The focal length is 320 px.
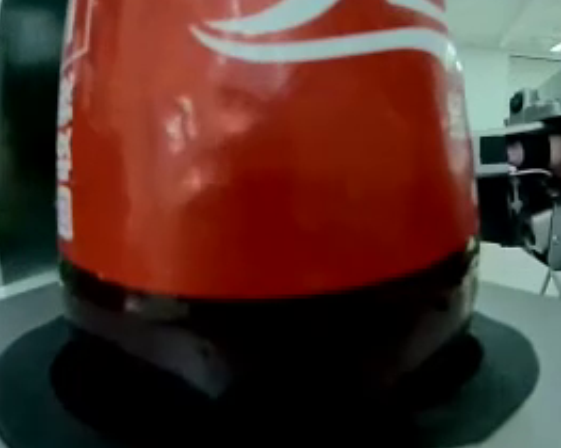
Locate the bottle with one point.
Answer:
(261, 43)

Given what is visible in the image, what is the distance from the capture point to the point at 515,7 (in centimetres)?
270.5

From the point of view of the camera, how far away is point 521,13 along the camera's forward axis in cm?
283.5

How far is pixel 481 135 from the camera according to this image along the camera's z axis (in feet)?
0.680

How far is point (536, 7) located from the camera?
256.8 cm
